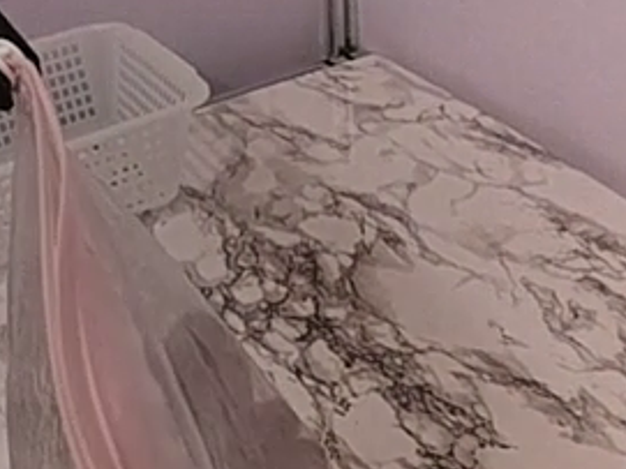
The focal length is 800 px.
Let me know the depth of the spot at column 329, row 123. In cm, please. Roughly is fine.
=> 79
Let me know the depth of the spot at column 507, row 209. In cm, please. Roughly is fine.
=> 67
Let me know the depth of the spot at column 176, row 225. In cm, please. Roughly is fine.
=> 66
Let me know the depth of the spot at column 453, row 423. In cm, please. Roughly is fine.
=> 48
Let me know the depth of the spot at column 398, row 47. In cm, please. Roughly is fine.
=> 92
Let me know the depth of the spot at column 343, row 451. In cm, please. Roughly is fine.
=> 47
